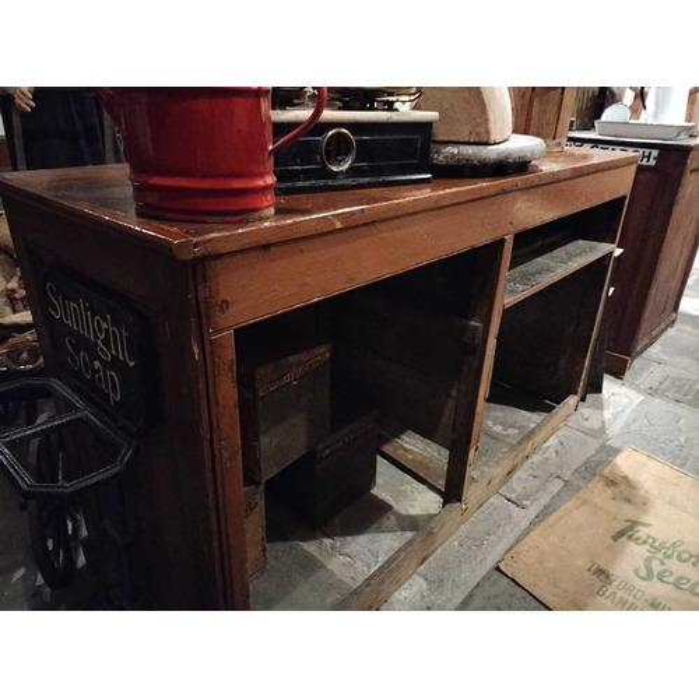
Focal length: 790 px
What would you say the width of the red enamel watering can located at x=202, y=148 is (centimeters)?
I'd say 24.6 cm.
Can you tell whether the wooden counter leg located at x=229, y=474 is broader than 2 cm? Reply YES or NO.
YES
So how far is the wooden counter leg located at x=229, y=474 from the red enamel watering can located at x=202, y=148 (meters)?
About 0.683 m apart.
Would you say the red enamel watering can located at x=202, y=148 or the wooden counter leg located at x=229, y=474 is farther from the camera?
The wooden counter leg is the farther one.
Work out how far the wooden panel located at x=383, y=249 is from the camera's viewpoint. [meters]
The depth is 1.825 m.
